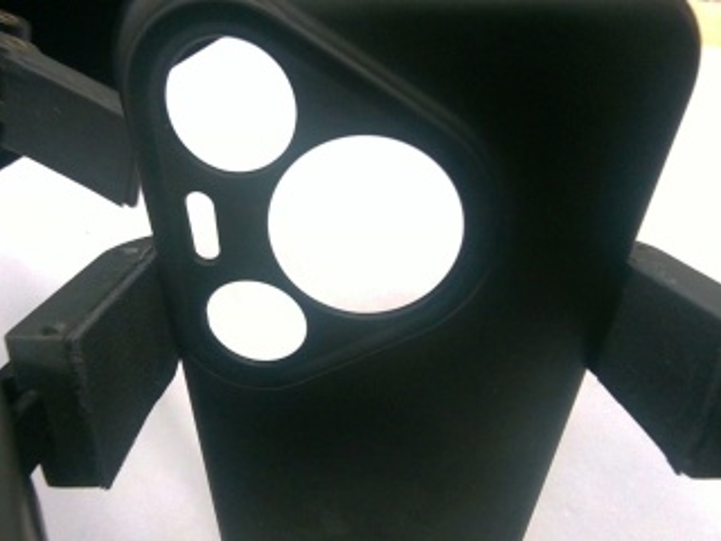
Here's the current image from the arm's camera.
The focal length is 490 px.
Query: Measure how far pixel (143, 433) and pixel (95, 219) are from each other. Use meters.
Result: Roughly 0.182 meters in a straight line.
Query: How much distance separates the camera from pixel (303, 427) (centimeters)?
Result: 9.0 centimeters from the camera.
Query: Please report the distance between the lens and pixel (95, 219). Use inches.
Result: Roughly 13.4 inches.
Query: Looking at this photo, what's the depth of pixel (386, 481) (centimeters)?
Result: It's about 9.6 centimeters away.
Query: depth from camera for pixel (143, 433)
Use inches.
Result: Somewhere near 9.0 inches.
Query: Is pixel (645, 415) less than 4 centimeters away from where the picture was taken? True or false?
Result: False
